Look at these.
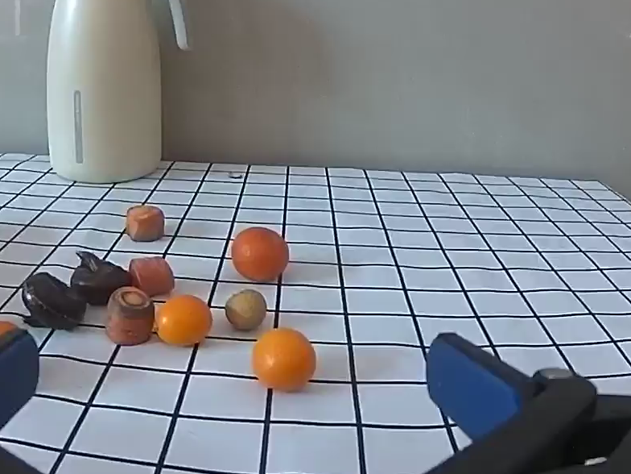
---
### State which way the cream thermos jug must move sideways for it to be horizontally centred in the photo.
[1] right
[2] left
1

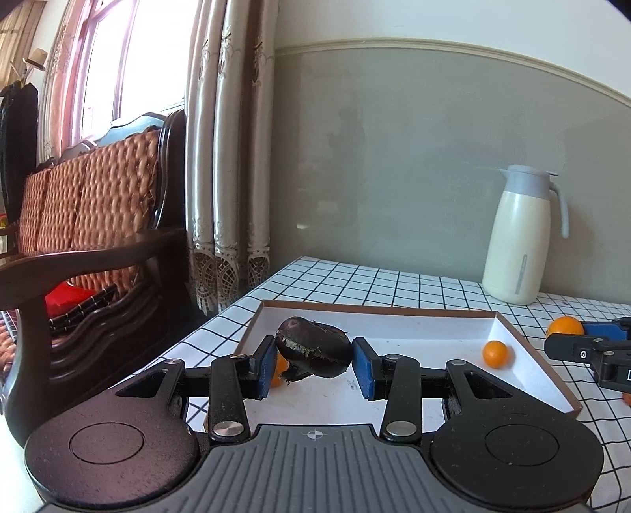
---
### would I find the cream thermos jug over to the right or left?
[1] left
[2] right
2

